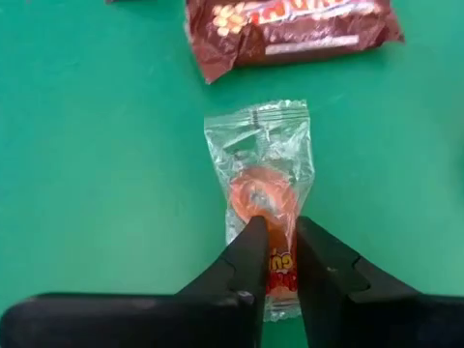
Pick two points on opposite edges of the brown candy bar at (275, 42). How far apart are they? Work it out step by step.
Physical span ≈ 8.9 cm
Endpoints: (188, 42), (386, 42)
Span in the image = 386 - 188 = 198 px
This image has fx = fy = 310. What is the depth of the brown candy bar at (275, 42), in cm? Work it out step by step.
Distance = focal length × physical span / span in the image = 310 × 8.9 / 198 = 13.9 cm
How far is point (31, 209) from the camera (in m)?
0.118
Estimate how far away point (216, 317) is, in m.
0.035
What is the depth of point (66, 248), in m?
0.113
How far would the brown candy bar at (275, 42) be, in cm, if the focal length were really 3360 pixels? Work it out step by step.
Distance = focal length × physical span / span in the image = 3360 × 8.9 / 198 = 151.0 cm
